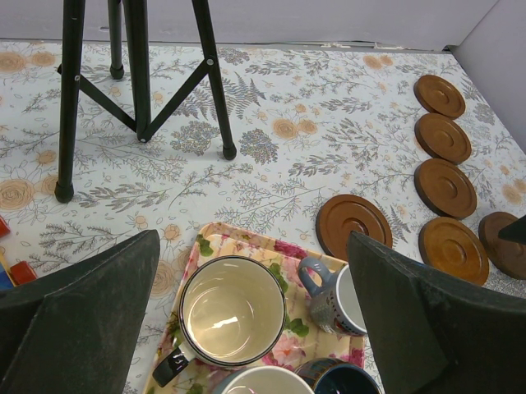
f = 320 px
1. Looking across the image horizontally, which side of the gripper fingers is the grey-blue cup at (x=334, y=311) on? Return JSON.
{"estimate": "right"}
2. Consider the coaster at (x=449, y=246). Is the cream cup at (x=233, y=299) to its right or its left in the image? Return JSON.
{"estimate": "left"}
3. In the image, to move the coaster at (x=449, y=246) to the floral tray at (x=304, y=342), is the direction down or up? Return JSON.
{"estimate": "down"}
